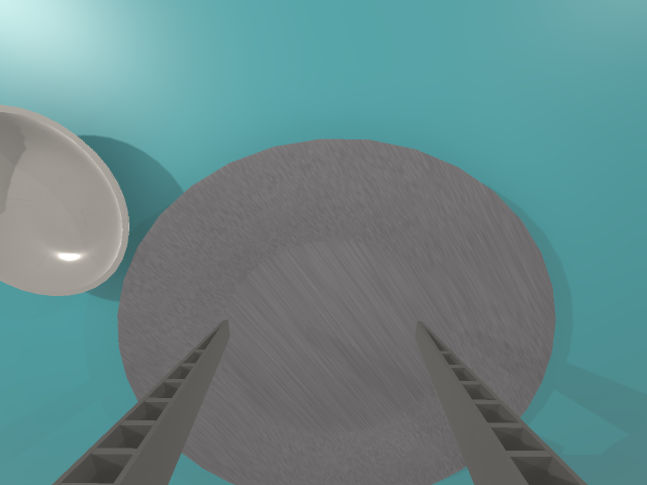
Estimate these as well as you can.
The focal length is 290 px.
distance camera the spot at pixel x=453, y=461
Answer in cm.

20.7 centimeters

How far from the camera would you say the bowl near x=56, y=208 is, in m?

0.160 meters

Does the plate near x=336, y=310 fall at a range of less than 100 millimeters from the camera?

No

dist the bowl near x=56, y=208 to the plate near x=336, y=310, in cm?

17.0 centimeters

